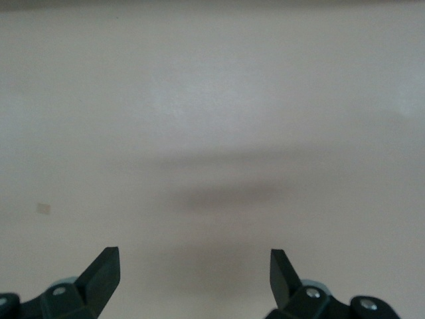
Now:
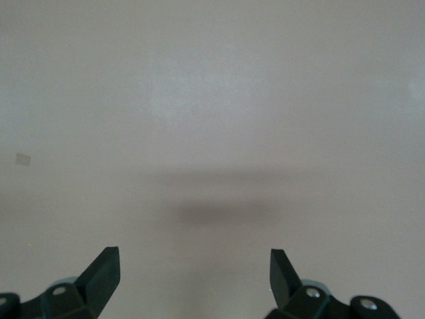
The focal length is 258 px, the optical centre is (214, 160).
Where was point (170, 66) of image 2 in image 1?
[176, 114]
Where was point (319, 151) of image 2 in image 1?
[322, 185]
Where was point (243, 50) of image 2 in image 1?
[244, 94]
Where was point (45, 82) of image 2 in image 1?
[60, 136]
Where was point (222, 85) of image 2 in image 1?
[226, 129]
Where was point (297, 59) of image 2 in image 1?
[296, 100]
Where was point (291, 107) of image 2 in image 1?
[293, 145]
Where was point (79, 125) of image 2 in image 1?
[93, 174]
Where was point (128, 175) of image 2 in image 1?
[142, 217]
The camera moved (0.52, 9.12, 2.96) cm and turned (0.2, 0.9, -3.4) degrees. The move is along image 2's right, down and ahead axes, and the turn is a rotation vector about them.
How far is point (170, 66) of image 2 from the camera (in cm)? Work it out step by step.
Same point in image 1: (176, 114)
Lens distortion: small
With the camera's turn undone = (176, 114) rotated by (-0.2, -0.9, 3.4) degrees = (175, 113)
Parallax in y = 113 − 66 = 47 px
Pixels from centre = 113 − 160 = -47 px
Depth = (focal length × move down − pixels from centre × move ahead) ÷ parallax = (258 × 9.12 − (-47) × 2.96) ÷ 47 = (2352.96 − (-139.12)) ÷ 47 = 2492.08 ÷ 47 = 53.0 cm
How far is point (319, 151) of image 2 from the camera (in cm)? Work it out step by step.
Same point in image 1: (322, 185)
Lens distortion: small
With the camera's turn undone = (322, 185) rotated by (-0.2, -0.9, 3.4) degrees = (316, 192)
Parallax in y = 192 − 151 = 41 px
Pixels from centre = 192 − 160 = 32 px
Depth = (focal length × move down − pixels from centre × move ahead) ÷ parallax = (258 × 9.12 − 32 × 2.96) ÷ 41 = (2352.96 − 94.72) ÷ 41 = 2258.24 ÷ 41 = 55.1 cm
